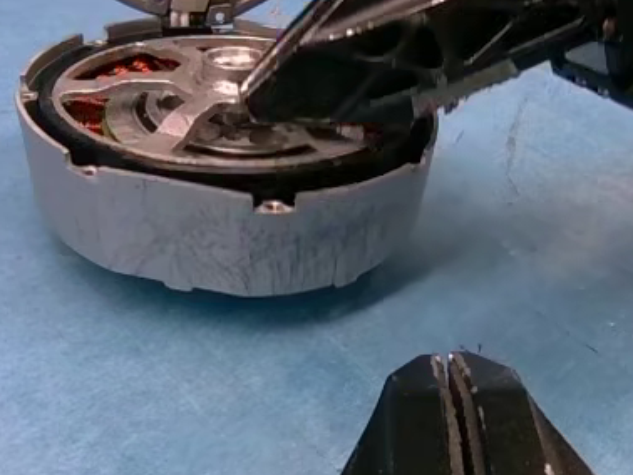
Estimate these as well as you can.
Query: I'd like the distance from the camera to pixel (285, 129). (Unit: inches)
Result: ~5.5 inches.
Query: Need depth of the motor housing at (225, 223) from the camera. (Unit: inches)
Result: ~5.1 inches.
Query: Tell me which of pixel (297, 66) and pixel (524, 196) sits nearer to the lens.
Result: Pixel (297, 66).
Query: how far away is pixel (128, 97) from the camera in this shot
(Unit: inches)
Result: ~5.9 inches.
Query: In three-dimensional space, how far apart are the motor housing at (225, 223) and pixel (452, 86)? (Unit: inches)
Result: ~2.0 inches.
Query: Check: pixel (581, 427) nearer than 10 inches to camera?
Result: Yes.
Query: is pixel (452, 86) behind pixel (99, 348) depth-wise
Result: No.
